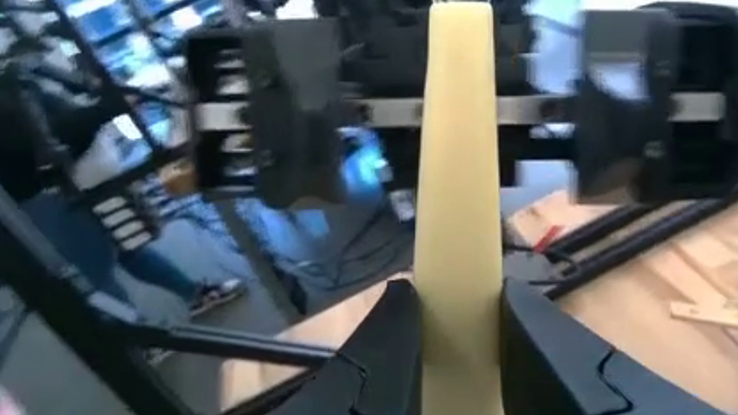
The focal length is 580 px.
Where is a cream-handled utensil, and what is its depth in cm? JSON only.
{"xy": [458, 217], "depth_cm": 10.3}
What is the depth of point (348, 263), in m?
2.052
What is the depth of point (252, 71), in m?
0.173
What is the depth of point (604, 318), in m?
0.623
